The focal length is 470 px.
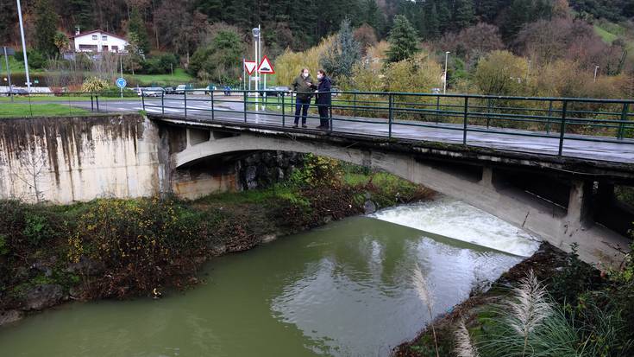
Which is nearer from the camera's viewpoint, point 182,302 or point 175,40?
point 182,302

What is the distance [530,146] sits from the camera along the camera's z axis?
8562 mm

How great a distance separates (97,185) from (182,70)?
46821 mm

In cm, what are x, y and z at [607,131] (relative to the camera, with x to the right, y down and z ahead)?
(1024, -164, 1658)

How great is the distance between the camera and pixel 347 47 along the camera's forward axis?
28.0 m

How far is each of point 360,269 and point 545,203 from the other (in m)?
6.91

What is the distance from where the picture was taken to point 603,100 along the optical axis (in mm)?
6555

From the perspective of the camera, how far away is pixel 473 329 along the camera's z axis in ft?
25.5

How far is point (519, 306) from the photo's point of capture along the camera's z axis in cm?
498

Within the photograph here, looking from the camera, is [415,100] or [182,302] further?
[415,100]

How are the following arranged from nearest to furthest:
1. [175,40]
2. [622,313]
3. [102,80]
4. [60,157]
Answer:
[622,313], [60,157], [102,80], [175,40]

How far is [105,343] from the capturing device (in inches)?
405

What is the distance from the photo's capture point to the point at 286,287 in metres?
12.9

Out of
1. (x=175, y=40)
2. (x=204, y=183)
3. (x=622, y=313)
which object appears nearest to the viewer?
(x=622, y=313)

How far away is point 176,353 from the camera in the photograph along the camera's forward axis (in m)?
9.98

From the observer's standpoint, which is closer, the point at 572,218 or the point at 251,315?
the point at 572,218

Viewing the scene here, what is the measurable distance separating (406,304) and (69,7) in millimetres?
70681

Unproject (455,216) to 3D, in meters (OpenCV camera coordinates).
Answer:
(5.55, 1.52, 18.83)

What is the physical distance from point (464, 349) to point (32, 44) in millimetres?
64260

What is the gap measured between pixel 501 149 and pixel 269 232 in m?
10.1

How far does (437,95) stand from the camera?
9.58 m

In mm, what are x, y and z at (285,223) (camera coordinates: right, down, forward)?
(-1155, 1623, 17031)

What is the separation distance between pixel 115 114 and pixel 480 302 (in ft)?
40.3
